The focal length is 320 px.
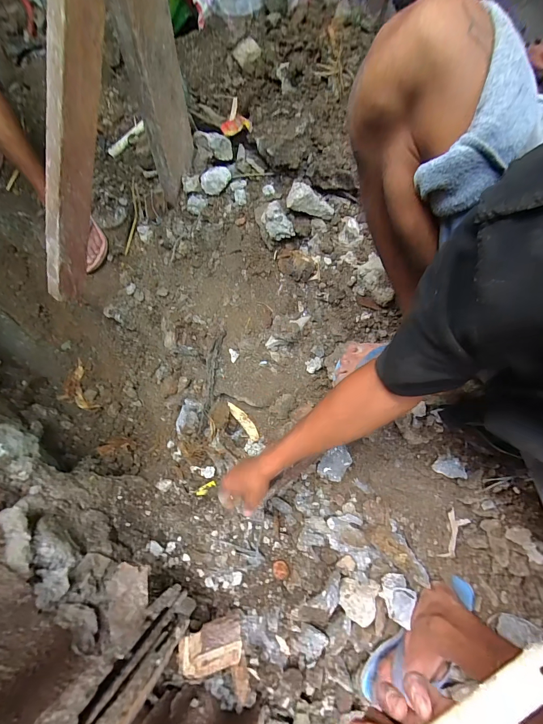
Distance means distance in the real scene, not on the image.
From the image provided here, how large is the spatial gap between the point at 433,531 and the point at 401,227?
559 millimetres

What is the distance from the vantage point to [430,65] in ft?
0.806

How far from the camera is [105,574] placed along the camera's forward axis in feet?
1.749

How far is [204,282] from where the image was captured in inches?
29.89

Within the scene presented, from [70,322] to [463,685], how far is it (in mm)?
1280

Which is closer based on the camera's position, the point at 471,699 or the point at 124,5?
the point at 471,699

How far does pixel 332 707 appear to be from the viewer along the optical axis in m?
0.537

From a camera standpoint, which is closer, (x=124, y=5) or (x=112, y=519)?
(x=124, y=5)

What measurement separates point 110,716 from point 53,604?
26.9 centimetres

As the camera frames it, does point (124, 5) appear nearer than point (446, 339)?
No

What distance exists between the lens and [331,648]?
570 millimetres

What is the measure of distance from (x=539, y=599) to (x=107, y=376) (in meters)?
1.141

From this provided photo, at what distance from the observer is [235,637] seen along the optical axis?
1.637ft

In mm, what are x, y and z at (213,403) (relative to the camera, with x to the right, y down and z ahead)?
(-134, 96, 735)

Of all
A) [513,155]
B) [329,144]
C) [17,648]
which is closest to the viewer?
[513,155]

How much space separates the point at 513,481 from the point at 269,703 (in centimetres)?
54.8

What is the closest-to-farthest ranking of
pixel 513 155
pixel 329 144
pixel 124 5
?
pixel 513 155
pixel 124 5
pixel 329 144

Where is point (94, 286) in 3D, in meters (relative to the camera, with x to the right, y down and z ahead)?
(-0.476, -0.204, 0.850)

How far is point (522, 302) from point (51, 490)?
751 mm

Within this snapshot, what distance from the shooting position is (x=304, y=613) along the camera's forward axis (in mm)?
569

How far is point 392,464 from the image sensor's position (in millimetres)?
600

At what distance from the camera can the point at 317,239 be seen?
67.4 cm

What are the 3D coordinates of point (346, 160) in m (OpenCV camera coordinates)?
(0.156, -0.419, 0.654)
